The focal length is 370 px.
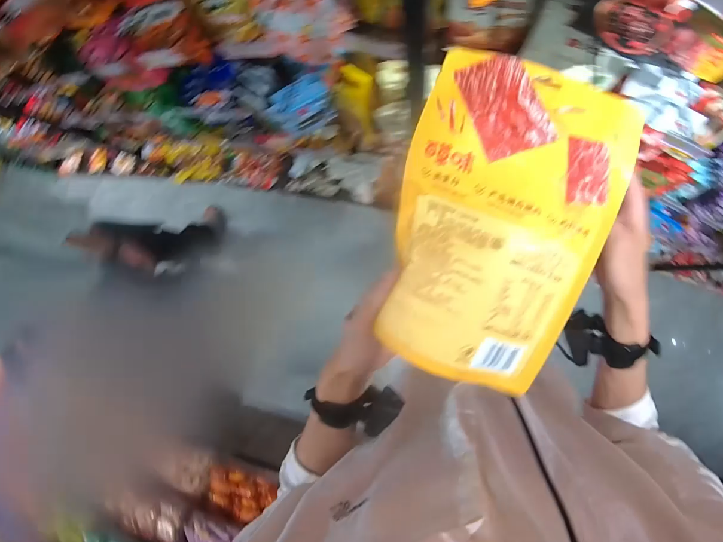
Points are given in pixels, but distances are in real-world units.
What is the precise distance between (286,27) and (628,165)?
65.0cm

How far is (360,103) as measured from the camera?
84.5 cm

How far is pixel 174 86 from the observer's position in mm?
914

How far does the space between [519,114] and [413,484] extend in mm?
306

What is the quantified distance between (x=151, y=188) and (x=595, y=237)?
6.351 ft

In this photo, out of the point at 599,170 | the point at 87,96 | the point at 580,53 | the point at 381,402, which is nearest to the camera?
the point at 599,170

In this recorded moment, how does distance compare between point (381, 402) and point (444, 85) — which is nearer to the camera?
point (444, 85)

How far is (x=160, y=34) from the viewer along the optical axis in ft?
2.073

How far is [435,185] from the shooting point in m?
0.259

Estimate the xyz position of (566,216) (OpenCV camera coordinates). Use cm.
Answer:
(14.4, -4.0, 23.1)

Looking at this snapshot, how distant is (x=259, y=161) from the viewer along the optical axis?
1.503 m

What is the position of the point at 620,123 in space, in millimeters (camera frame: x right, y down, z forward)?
(186, -111, 205)

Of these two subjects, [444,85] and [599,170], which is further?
[444,85]

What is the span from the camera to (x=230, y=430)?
131.8 cm

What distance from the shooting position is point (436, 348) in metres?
0.274

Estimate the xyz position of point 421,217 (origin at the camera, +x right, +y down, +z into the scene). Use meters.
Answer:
(0.045, -0.041, 0.276)

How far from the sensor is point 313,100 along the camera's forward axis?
2.734 ft

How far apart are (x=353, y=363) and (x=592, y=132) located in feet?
0.936

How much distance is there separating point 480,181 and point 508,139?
3.8 cm

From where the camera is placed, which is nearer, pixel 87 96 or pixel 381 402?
pixel 381 402

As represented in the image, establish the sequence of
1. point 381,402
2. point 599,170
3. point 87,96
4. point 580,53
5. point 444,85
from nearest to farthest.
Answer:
1. point 599,170
2. point 444,85
3. point 381,402
4. point 580,53
5. point 87,96

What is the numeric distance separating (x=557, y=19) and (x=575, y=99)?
45.0cm

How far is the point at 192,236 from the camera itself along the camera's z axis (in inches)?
64.43
